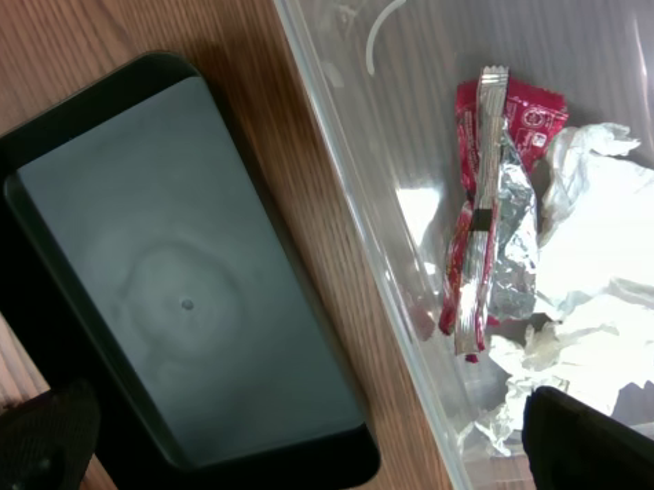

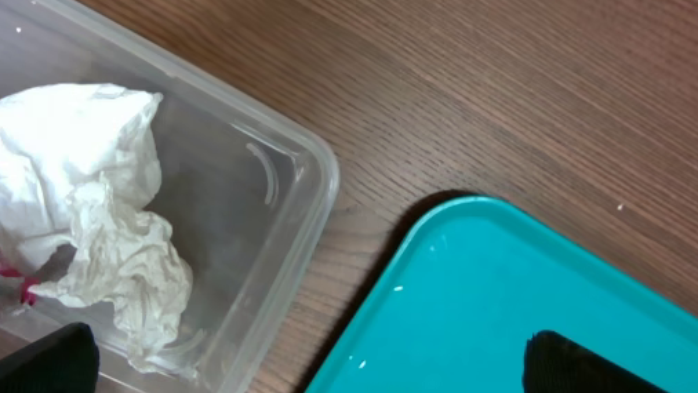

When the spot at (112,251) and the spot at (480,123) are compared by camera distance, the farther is the spot at (480,123).
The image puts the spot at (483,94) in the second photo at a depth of twenty-nine centimetres.
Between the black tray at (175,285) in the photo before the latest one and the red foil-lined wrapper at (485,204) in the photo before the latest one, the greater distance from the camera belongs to the black tray.
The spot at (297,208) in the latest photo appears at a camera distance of twenty-eight centimetres.
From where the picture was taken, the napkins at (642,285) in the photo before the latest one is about twenty-three centimetres away.
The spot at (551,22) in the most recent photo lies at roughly twenty-nine centimetres from the camera.
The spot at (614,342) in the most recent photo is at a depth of thirty-two centimetres.
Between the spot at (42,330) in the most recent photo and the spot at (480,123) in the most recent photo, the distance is thirty-one centimetres.
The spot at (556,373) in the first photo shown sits twenty-five centimetres from the camera.
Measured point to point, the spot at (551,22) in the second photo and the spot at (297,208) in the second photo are twenty centimetres apart.
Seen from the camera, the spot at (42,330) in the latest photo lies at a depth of twenty-six centimetres.
